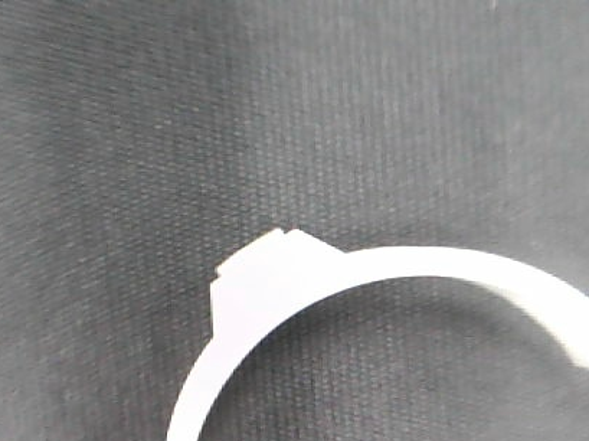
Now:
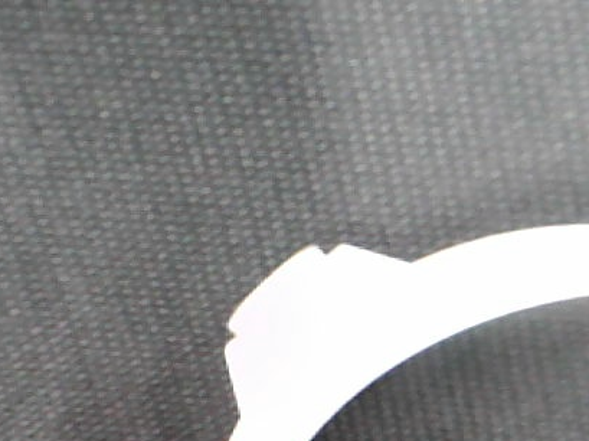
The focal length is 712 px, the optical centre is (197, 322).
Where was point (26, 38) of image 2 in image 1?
[118, 72]
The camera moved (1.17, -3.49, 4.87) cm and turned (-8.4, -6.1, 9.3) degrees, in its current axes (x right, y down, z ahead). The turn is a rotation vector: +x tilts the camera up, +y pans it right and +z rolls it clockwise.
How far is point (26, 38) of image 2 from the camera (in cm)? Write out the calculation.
In image 1: (118, 72)
Lens distortion: small
With the camera's turn undone = (118, 72) rotated by (8.4, 6.1, -9.3) degrees = (141, -38)
Disparity in x = 141 − 26 = 115 px
Pixels from centre = 141 − 197 = -56 px
Depth = (focal length × move right − pixels from centre × move ahead) ÷ disparity = (712 × 1.17 − (-56) × 4.87) ÷ 115 = (833.04 − (-272.72)) ÷ 115 = 1105.76 ÷ 115 = 9.6 cm
